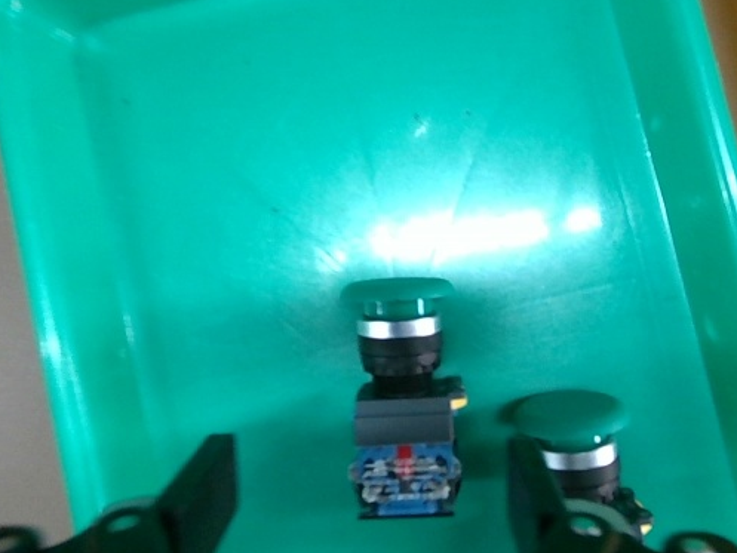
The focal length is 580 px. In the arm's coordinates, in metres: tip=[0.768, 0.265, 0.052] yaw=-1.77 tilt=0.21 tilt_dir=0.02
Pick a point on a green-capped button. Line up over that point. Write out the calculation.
Green-capped button: at (574, 420)
Spot straight below the gripper: (384, 441)
Error right in the picture: about 0.065 m
Error up in the picture: about 0.004 m
Picture right, in the arm's axes = (cos(yaw), sin(yaw)) = (cos(-1.77), sin(-1.77)) = (-0.198, -0.980)
Picture up, in the arm's axes = (-sin(yaw), cos(yaw)) = (0.980, -0.198)
Move = error right * picture right + error up * picture up = 0.065 * (-0.198, -0.980) + 0.004 * (0.980, -0.198) = (-0.009, -0.064) m
Goal = tip + move = (0.768, 0.265) + (-0.009, -0.064) = (0.759, 0.201) m
Length of the move = sqrt((-0.009)^2 + (-0.064)^2) = 0.065 m
Already lined up (within 0.02 m)? 0.065 >= 0.02, so no
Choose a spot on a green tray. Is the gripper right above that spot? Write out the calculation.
Green tray: at (267, 103)
Spot straight below the gripper: (384, 441)
Error right in the picture: about -0.047 m
Error up in the picture: about 0.125 m
Picture right, in the arm's axes = (cos(yaw), sin(yaw)) = (cos(-1.77), sin(-1.77)) = (-0.198, -0.980)
Picture up, in the arm's axes = (-sin(yaw), cos(yaw)) = (0.980, -0.198)
Move = error right * picture right + error up * picture up = -0.047 * (-0.198, -0.980) + 0.125 * (0.980, -0.198) = (0.132, 0.021) m
Goal = tip + move = (0.768, 0.265) + (0.132, 0.021) = (0.900, 0.286) m
Length of the move = sqrt(0.132^2 + 0.021^2) = 0.134 m
Lined up (within 0.02 m)? 0.134 >= 0.02, so no
